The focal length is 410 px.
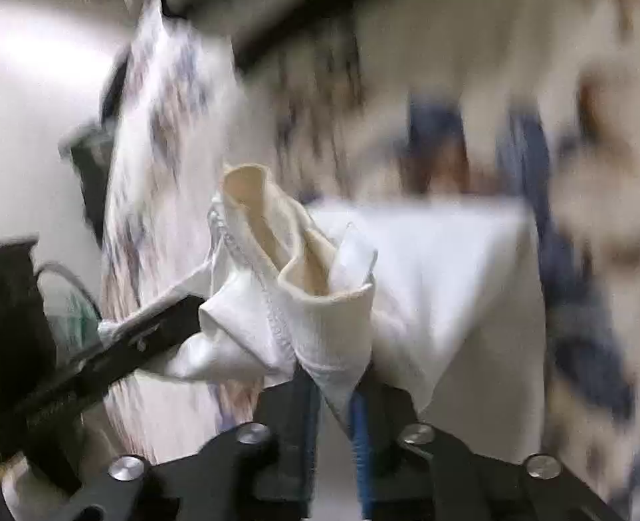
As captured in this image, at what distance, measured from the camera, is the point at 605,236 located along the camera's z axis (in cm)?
16.6

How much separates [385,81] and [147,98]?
0.615 meters

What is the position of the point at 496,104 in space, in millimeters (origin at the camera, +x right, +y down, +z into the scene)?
(104, -92, 216)

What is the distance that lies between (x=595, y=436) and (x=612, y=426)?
1.0cm

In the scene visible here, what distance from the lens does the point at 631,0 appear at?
0.144m

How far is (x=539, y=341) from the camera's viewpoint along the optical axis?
19.0 centimetres

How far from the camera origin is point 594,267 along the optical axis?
0.555 ft

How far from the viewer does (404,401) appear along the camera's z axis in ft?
0.310

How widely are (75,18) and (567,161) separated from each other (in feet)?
7.102

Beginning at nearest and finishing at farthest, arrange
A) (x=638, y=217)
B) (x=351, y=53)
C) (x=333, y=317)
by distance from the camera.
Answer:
(x=333, y=317), (x=638, y=217), (x=351, y=53)

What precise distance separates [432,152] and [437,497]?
223 millimetres

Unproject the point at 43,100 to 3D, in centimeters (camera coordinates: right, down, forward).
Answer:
(-134.8, -75.2, 155.9)

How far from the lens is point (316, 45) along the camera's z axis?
1.138ft

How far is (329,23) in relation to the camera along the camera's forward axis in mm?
336

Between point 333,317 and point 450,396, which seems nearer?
point 333,317

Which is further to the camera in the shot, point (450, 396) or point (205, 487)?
point (450, 396)

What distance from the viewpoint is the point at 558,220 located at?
0.615 ft

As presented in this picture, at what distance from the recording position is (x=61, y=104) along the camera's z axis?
163.0cm

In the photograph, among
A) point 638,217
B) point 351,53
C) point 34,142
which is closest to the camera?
point 638,217

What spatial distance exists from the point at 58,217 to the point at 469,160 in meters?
2.041

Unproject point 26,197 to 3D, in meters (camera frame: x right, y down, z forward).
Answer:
(-1.410, -0.282, 1.597)

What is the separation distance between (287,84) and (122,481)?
1.233ft
